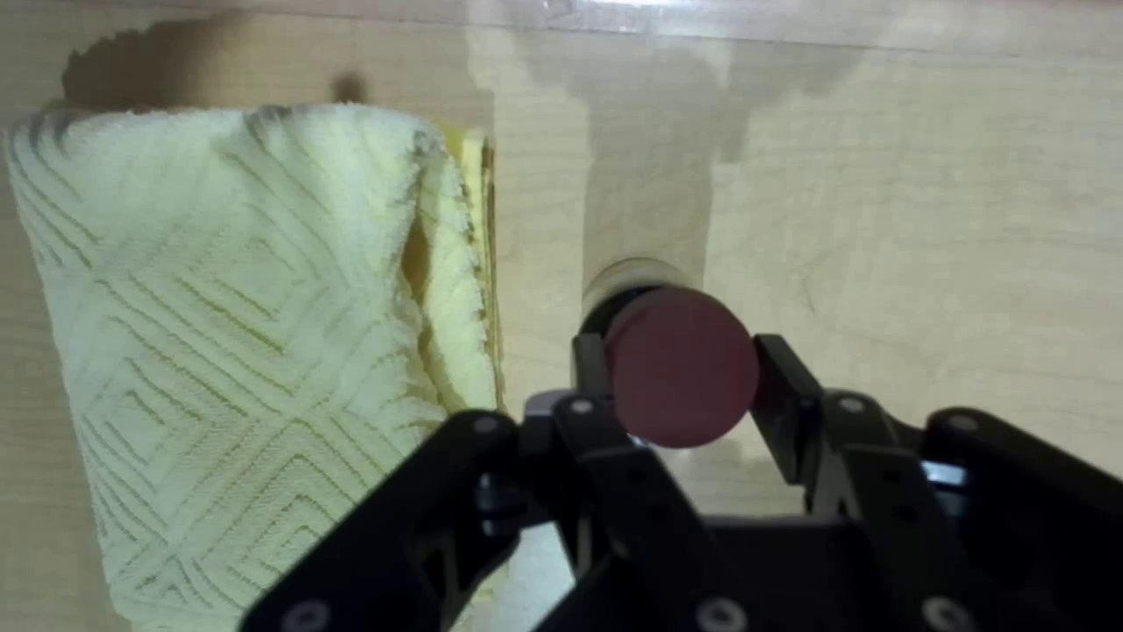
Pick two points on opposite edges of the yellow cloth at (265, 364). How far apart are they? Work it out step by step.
Real span ≈ 15.4 cm
Endpoints: (63, 373), (490, 356)
Span in pixels = √((490 - 63)² + (373 - 356)²) = 427 px
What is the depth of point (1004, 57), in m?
0.23
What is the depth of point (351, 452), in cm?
23.8
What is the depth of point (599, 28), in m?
0.23
